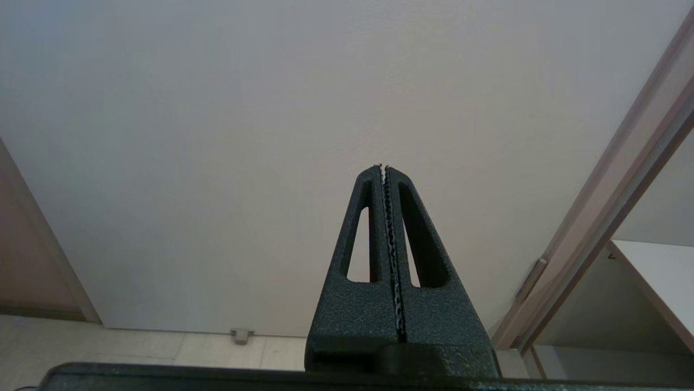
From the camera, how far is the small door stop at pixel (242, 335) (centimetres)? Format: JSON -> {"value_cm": 80}
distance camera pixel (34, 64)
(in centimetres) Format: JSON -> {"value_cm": 46}
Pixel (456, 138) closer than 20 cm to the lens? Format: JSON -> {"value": false}
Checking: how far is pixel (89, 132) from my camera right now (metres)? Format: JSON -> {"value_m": 0.52}
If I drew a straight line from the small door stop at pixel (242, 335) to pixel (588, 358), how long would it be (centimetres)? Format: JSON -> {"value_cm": 78}
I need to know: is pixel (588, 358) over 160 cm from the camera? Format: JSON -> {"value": false}
